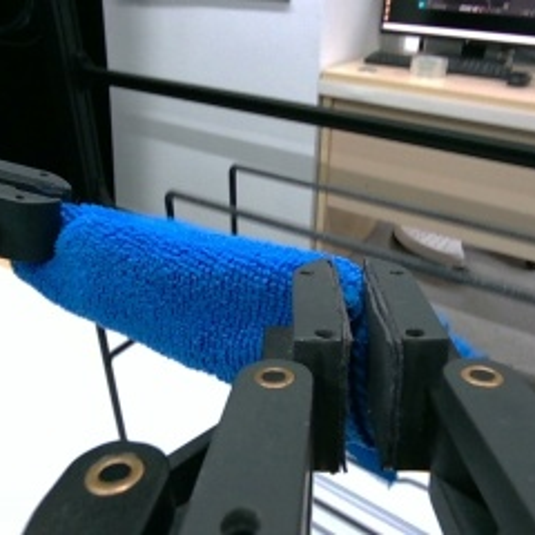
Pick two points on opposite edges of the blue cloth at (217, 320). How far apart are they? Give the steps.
Real span ~ 4.1 cm
Edge pixels: (194, 366), (259, 242)
Apparent span = sqrt((259 - 194)**2 + (366 - 242)**2) = 140 px
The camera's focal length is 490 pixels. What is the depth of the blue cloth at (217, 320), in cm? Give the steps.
Depth = focal length * real span / apparent span = 490 * 4.1 / 140 = 14.3 cm
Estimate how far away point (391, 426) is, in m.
0.08
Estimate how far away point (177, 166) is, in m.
1.83
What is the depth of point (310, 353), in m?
0.08
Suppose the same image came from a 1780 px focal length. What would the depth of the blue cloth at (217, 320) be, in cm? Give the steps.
Depth = focal length * real span / apparent span = 1780 * 4.1 / 140 = 52.1 cm
